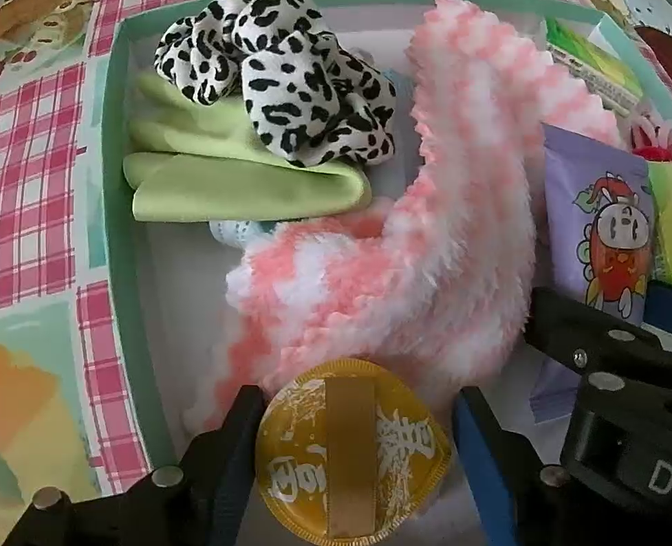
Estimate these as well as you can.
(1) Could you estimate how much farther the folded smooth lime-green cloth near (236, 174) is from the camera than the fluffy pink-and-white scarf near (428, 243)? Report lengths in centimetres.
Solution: Looks like 2.2 cm.
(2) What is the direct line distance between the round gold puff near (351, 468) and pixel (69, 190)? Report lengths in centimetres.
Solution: I'd say 14.8 cm.
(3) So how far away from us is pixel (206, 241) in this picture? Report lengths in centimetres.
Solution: Roughly 14.2 cm from the viewpoint.
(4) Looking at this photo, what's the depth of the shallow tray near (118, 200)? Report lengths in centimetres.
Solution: It's 12.1 cm away.
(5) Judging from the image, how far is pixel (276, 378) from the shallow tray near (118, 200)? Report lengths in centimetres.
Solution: 7.5 cm
